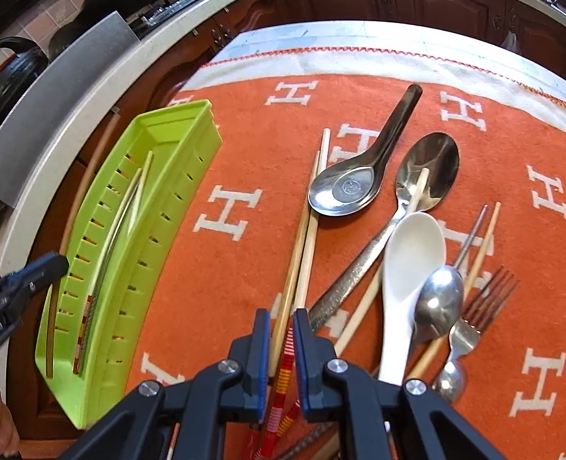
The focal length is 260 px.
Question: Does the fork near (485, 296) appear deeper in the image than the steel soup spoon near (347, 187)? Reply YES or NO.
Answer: NO

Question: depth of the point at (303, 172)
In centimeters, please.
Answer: ~19.5 cm

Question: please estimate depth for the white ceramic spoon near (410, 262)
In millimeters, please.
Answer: ~131 mm

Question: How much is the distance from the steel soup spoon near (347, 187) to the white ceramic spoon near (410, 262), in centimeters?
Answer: ~6.7 cm

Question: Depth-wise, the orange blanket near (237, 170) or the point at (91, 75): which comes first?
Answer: the orange blanket near (237, 170)

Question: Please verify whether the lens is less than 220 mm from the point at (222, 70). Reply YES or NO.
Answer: NO

